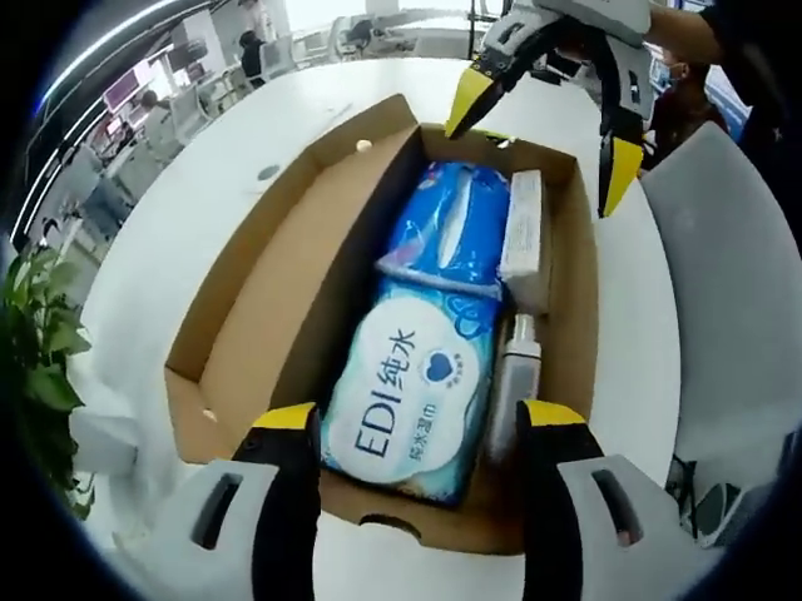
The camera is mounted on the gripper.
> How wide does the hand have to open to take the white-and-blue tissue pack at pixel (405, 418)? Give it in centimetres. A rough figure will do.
It measures about 8 centimetres.
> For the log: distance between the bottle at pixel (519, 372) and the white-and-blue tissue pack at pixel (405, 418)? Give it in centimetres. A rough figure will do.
My estimate is 9 centimetres.
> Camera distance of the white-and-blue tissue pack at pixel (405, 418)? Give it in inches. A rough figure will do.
The depth is 5 inches.
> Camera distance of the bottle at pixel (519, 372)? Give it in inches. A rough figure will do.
7 inches from the camera.
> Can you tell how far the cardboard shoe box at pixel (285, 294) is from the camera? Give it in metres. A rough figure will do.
Around 0.16 metres.
